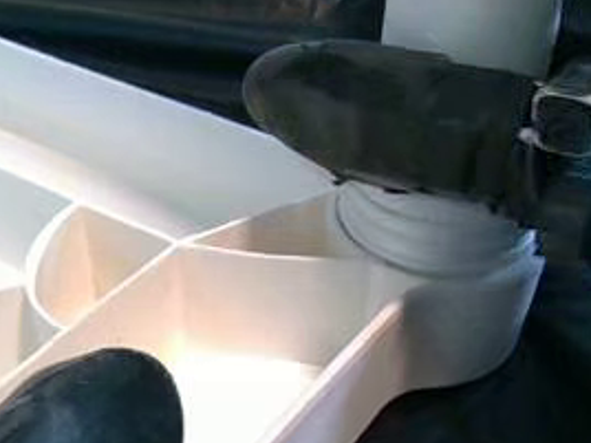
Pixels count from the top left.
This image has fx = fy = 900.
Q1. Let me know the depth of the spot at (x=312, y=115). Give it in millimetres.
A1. Approximately 191 mm.

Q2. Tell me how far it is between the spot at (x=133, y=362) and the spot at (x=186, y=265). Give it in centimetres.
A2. roughly 10.9 cm

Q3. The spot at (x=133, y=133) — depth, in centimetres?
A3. Roughly 26.4 cm from the viewpoint.

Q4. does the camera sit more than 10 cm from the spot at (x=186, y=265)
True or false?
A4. true

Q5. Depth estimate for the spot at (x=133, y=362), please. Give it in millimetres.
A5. About 92 mm.

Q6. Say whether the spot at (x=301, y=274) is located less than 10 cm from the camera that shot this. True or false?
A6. false

